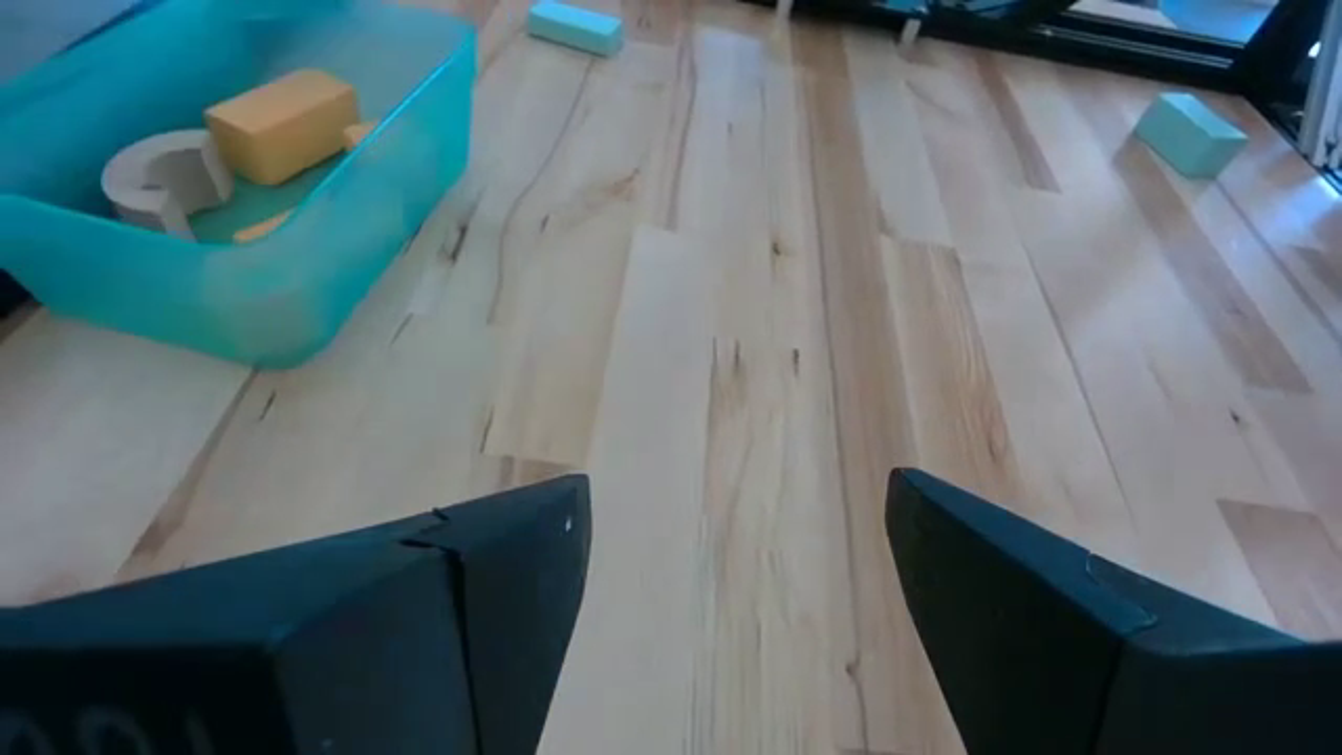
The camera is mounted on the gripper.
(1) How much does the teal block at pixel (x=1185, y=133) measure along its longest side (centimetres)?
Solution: 6.8cm.
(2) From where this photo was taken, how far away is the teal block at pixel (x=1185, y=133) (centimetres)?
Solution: 47.4cm.
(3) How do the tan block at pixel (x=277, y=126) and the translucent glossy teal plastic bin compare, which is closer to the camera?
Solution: The translucent glossy teal plastic bin.
